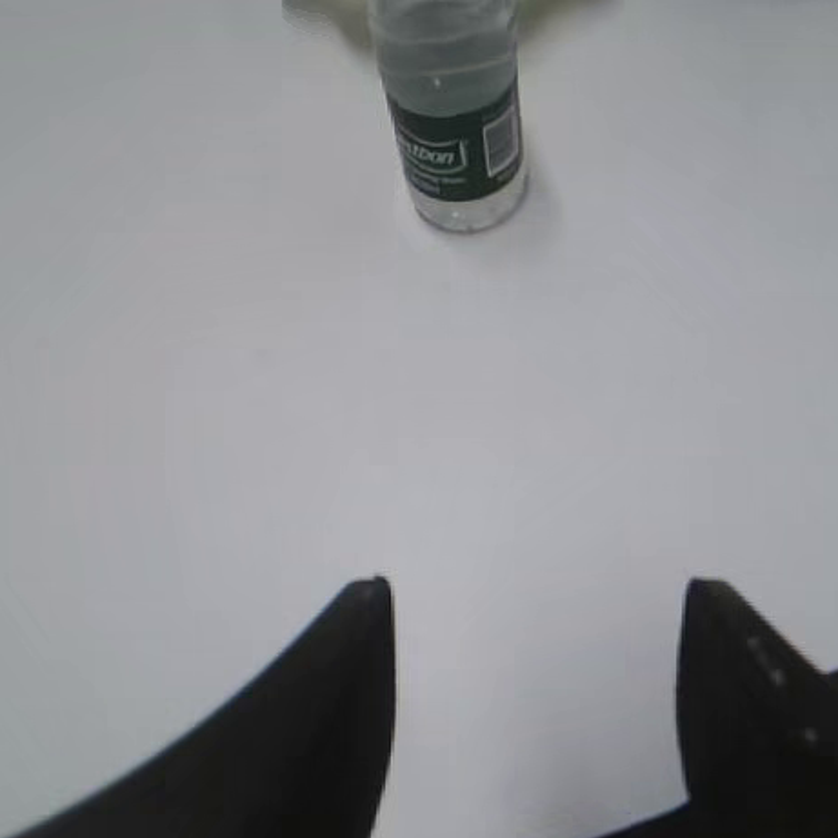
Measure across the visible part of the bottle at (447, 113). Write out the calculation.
Actual size ~ 5.4 cm
Endpoints: (394, 117), (519, 109)
Size in pixels = sqrt((519 - 394)**2 + (117 - 109)**2) = 125 px
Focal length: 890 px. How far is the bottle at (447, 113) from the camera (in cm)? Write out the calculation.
Depth = focal length * actual size / size in pixels = 890 * 5.4 / 125 = 38.4 cm
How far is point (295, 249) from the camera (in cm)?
43.7
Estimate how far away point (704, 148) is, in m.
0.46
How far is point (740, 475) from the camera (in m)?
0.37
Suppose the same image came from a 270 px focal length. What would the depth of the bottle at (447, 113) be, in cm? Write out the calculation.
Depth = focal length * actual size / size in pixels = 270 * 5.4 / 125 = 11.7 cm
